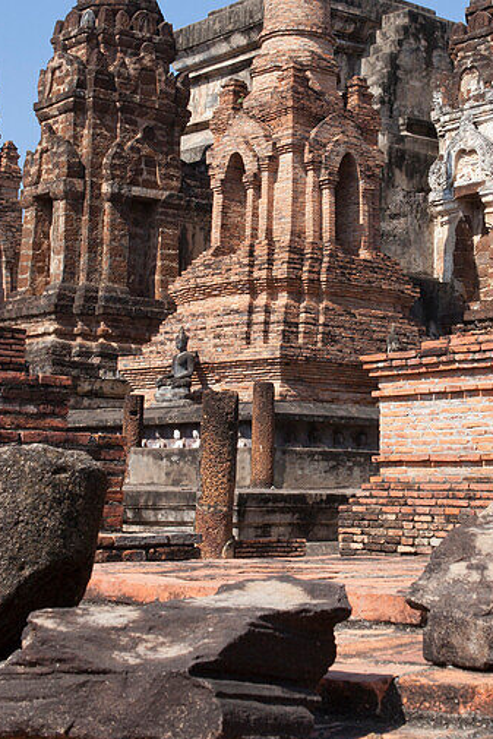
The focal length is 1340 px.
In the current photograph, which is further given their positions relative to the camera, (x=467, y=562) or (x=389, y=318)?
(x=389, y=318)

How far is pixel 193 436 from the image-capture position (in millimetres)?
14469

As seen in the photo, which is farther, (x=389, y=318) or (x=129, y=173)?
(x=129, y=173)

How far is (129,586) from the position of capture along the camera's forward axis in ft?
18.2

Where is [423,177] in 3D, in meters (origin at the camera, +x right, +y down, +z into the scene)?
(3.28, -3.56, 24.60)

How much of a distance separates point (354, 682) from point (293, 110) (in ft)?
46.4

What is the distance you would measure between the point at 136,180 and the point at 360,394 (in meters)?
7.53

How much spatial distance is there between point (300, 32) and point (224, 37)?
306 inches

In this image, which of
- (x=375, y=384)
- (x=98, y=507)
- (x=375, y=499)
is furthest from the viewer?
(x=375, y=384)

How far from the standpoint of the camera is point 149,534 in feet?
26.9

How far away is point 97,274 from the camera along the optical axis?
70.1 ft

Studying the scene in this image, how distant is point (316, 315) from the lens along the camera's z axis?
53.0 feet

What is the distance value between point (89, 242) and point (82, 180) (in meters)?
1.00

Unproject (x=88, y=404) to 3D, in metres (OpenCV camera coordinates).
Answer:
(-1.88, 0.41, 16.25)

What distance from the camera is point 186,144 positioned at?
26.8 m

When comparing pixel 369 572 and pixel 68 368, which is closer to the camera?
pixel 369 572

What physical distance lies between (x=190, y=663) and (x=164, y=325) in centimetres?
1454

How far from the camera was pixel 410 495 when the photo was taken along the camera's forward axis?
29.6ft

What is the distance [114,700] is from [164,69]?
20629mm

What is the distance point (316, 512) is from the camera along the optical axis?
37.4 ft

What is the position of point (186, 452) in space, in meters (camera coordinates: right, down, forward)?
(-0.60, 0.83, 13.62)

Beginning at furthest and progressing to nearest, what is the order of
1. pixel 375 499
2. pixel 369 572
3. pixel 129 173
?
pixel 129 173 > pixel 375 499 > pixel 369 572

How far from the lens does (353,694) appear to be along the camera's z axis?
3.86m
